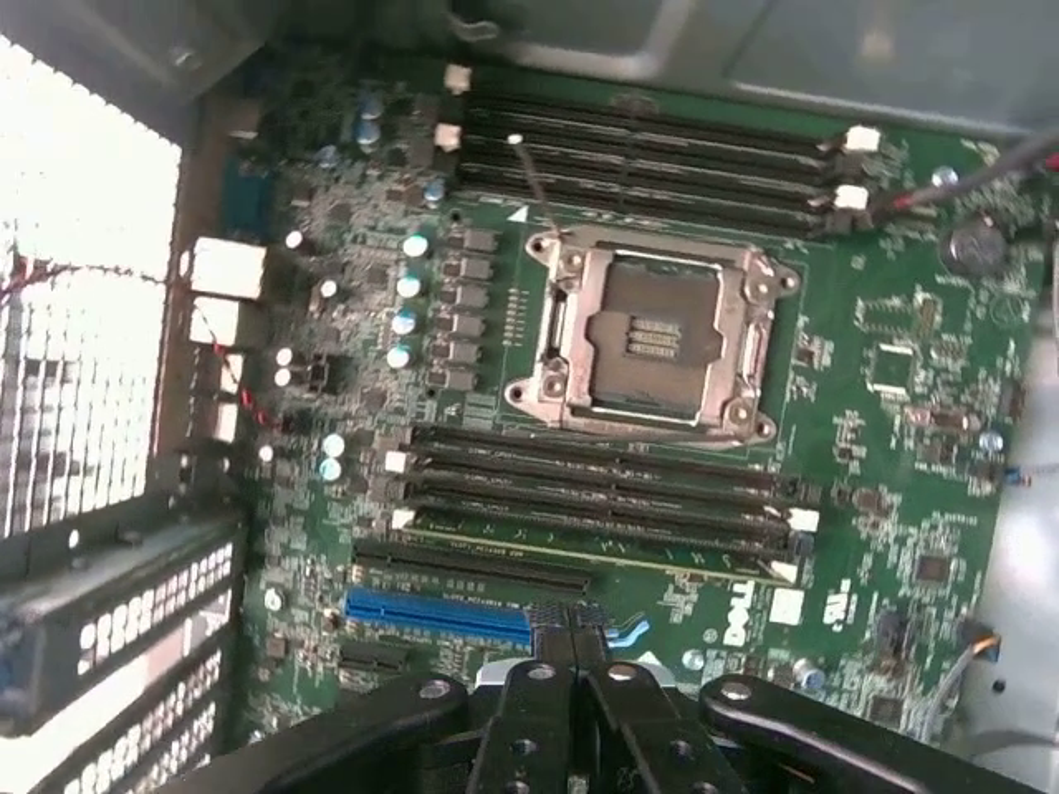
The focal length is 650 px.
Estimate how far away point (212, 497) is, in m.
0.243
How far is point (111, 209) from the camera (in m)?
0.177
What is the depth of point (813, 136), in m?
0.237
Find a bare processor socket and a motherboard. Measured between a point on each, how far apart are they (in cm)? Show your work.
Bare processor socket: pixel (649, 339), depth ≈ 24.4 cm
Motherboard: pixel (877, 416), depth ≈ 24.7 cm
Gap across the image ≈ 9.3 cm
Depth gap = 24.7 − 24.4 = 0.3 cm
Distance = √(gap across the image² + depth gap²) = √(9.3² + 0.3²) = 9.3 cm
